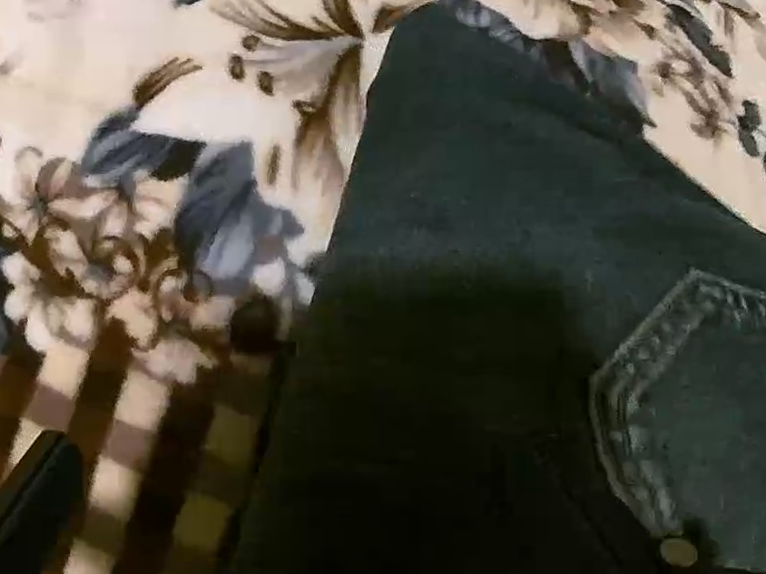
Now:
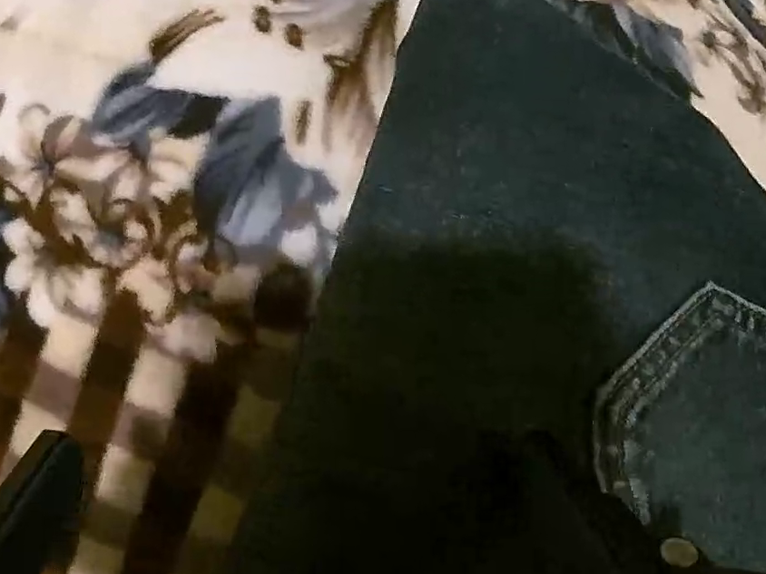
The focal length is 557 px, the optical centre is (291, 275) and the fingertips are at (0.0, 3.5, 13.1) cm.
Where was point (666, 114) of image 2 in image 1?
[621, 145]
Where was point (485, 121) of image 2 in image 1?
[451, 156]
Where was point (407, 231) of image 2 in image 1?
[383, 258]
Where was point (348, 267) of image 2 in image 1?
[329, 294]
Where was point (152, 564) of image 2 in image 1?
[140, 566]
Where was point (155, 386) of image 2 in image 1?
[141, 405]
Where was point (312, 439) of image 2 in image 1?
[294, 442]
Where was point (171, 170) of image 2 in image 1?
[153, 209]
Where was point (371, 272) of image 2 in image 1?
[351, 297]
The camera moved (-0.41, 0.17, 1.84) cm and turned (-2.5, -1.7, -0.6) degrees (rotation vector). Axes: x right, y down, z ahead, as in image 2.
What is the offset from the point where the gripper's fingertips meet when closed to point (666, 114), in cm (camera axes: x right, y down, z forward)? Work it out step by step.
Match in image 1: (621, 145)
Lens distortion: too large to triangulate
Depth by eye ≈ 17.0 cm
Right of the camera ≈ 14.3 cm
Down from the camera ≈ -6.1 cm
Offset = (right, down, depth) − fingertips = (14.3, -6.1, 17.0) − (0.0, 3.5, 13.1) = (14.3, -9.6, 3.9) cm
Between the fingers? no
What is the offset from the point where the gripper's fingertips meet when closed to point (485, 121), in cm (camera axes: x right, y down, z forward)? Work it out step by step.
Match in image 1: (451, 156)
Lens distortion: too large to triangulate
Depth by eye ≈ 16.4 cm
Right of the camera ≈ 6.1 cm
Down from the camera ≈ -4.9 cm
Offset = (right, down, depth) − fingertips = (6.1, -4.9, 16.4) − (0.0, 3.5, 13.1) = (6.1, -8.4, 3.3) cm
Between the fingers? no
